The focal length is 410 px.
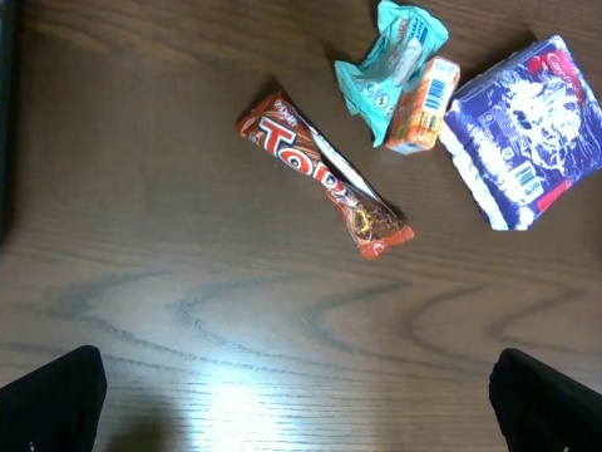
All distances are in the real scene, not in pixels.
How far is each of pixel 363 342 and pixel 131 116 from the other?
29.0cm

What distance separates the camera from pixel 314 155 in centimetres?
34.8

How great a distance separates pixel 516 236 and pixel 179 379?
0.35 metres

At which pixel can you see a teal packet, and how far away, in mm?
(391,68), 338 mm

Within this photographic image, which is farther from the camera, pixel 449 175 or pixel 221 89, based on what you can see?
pixel 449 175

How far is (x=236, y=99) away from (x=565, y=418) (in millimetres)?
338

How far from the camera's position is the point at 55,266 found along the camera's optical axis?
1.100ft

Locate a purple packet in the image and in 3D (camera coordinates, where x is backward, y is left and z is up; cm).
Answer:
(531, 131), at (-33.6, -19.0, 7.8)

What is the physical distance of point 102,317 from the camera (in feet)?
1.12

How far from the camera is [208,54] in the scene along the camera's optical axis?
1.160 feet

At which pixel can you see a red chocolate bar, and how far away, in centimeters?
[326, 177], 34.6 centimeters

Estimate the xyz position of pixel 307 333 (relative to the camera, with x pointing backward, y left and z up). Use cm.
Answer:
(-37.4, -0.6, -9.8)

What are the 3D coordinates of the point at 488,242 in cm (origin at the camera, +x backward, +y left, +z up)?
(-40.5, -18.6, -1.7)

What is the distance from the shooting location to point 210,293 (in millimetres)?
358

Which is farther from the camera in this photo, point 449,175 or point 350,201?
point 449,175

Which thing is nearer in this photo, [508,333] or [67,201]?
[67,201]

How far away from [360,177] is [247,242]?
0.387ft

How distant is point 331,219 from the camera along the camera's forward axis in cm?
37.6

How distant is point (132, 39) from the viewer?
0.34 metres

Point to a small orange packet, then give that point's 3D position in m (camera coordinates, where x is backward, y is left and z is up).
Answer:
(424, 103), at (-0.331, -0.100, 0.099)

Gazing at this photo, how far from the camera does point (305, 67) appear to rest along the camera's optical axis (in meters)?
0.37
